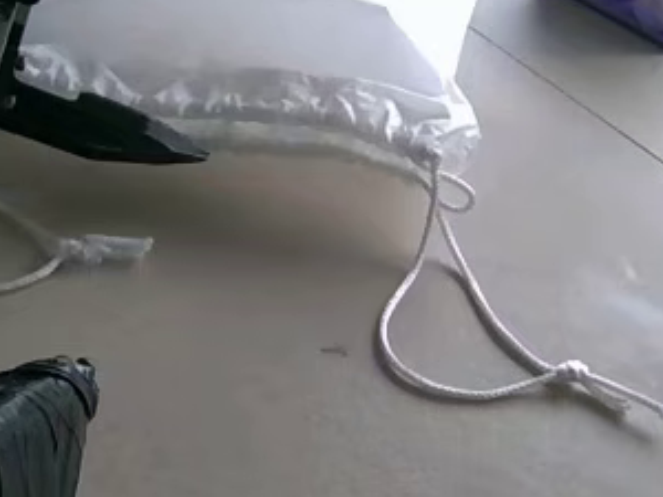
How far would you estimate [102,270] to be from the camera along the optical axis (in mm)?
292

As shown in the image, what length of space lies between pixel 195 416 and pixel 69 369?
15.5 cm

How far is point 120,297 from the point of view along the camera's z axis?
283mm

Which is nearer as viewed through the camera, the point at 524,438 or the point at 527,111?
the point at 524,438

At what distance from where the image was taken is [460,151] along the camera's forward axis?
0.345 metres

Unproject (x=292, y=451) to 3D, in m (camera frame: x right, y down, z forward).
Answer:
(-0.011, 0.057, 0.241)

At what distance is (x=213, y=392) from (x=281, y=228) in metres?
0.089

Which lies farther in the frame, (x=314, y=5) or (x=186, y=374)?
(x=314, y=5)

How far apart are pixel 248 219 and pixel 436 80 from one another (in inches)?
3.62

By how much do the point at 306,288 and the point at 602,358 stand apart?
0.336 ft

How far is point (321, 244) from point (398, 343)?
0.183ft

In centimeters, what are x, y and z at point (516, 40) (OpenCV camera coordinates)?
(10.6, -11.9, 52.1)

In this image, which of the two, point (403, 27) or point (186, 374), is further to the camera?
point (403, 27)

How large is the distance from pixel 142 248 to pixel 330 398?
0.288 ft

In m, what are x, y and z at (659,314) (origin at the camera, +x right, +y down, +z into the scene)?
(0.119, 0.025, 0.321)

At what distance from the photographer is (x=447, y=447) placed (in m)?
0.252

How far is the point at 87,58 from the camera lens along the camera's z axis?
0.337 m

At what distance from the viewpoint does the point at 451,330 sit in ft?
0.971

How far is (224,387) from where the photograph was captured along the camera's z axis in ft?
0.844

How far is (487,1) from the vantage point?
568 millimetres

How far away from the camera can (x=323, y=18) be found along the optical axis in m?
0.358
